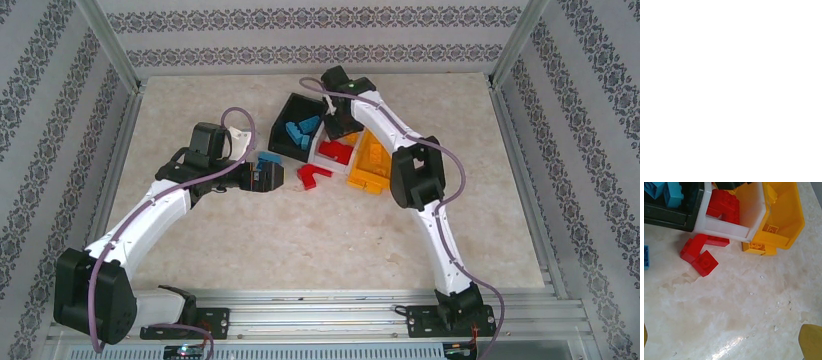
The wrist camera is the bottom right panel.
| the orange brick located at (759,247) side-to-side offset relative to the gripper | right by 7.9 centimetres |
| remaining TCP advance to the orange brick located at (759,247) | 25.7 centimetres |
